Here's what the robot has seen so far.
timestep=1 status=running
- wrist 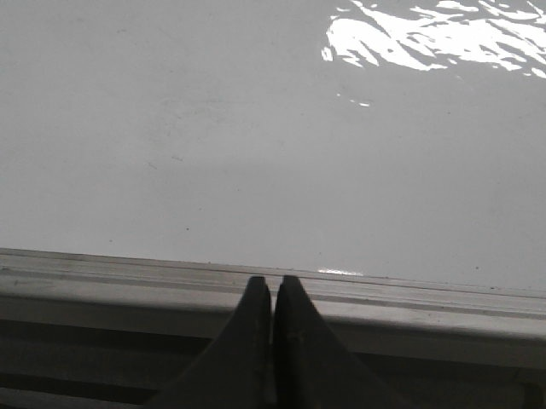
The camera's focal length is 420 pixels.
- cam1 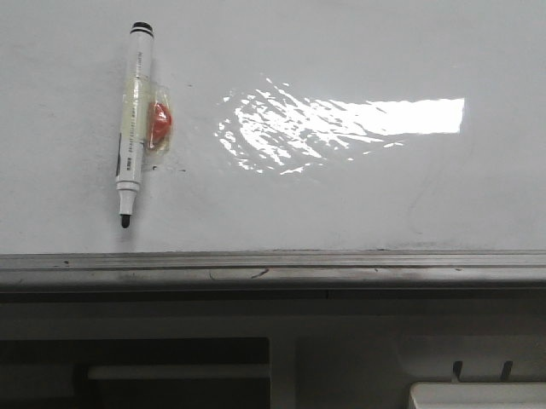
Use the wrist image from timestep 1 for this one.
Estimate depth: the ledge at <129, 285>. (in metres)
0.175 meters.
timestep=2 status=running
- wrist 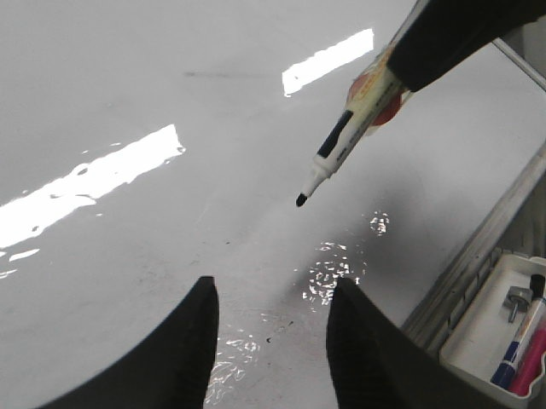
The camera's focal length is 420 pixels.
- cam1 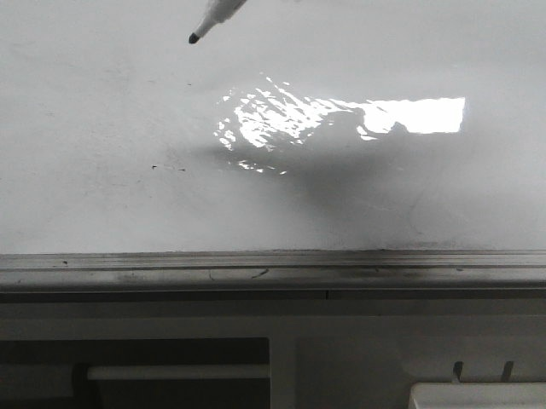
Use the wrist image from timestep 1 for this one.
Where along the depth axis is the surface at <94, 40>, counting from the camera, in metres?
0.199 meters.
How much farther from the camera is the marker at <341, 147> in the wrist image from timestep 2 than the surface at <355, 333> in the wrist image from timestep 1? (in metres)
0.058 meters.
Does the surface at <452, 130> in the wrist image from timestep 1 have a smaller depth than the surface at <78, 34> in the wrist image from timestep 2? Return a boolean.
True
